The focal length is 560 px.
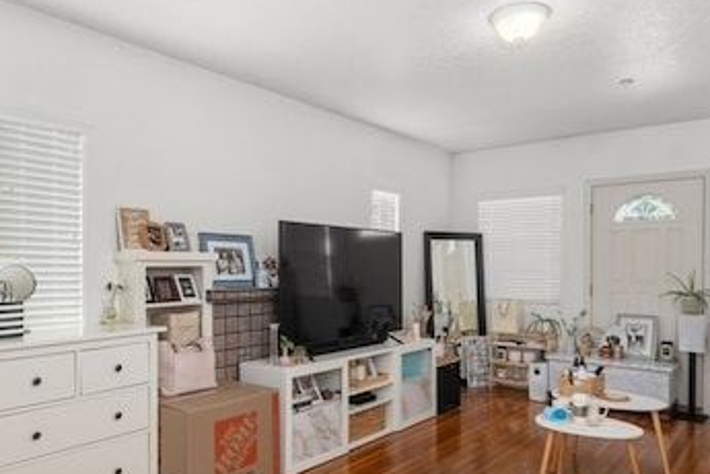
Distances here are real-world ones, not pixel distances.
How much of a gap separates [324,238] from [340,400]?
3.82 feet

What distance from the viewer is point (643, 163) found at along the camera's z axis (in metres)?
5.38

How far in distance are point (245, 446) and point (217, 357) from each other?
70cm

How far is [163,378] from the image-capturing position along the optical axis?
123 inches

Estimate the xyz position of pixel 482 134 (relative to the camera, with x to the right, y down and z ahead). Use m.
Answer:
(1.28, -1.02, 5.68)

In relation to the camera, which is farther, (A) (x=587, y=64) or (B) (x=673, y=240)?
(B) (x=673, y=240)

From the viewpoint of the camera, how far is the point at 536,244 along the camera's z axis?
5984mm

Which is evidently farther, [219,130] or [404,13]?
[219,130]

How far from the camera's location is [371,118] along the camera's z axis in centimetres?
503

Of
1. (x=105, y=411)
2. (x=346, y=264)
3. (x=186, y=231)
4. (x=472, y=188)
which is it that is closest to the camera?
(x=105, y=411)

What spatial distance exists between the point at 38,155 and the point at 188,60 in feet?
3.76

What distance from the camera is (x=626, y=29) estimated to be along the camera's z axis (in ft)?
10.2

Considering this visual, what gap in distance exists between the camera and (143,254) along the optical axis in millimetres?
3041

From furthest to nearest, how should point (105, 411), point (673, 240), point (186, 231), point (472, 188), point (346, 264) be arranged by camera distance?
point (472, 188), point (673, 240), point (346, 264), point (186, 231), point (105, 411)

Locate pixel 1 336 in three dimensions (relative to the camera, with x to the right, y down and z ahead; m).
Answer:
(-1.57, 0.45, 2.44)

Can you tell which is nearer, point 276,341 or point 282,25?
point 282,25

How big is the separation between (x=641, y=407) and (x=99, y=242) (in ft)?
11.0

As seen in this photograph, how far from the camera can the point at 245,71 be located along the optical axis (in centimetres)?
377

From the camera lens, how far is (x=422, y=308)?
5.66 m

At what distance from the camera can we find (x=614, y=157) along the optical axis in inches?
218

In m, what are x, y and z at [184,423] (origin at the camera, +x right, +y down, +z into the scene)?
(-0.89, 0.97, 2.85)

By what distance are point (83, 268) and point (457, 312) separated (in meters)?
3.97

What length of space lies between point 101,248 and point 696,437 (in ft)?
14.7
